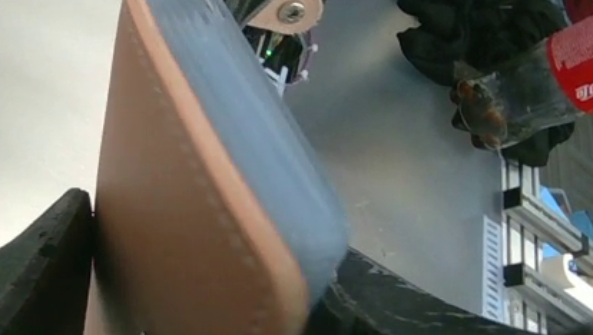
Okay, how far behind the point at column 237, row 193 does the point at column 86, row 132 sit? Roughly is fine. Write numbers in words.
Forty-two centimetres.
Okay, how far behind the point at column 244, row 317 does the point at column 585, row 222 sit? Roughly is fine. Write numbers in words.
Two hundred forty-two centimetres.
The point at column 497, row 332 is how far from the camera? Roughly is fine. Write numbers in words.
Seven centimetres.
Q: distance between the point at column 244, row 317 and the point at column 86, row 132? Roughly is fine. Write numbers in words.
Forty-five centimetres.
Estimate how far from the lens the point at column 126, row 141 is. Roughly is fine. Write numbers in words.
Ten centimetres.
Estimate depth: the point at column 199, row 214. Roughly is fine. Write numbers in words.
Nine centimetres.
how far is it the point at column 497, row 332 to the point at column 585, row 222
Roughly is fine. Write numbers in words.
Two hundred sixty-four centimetres.
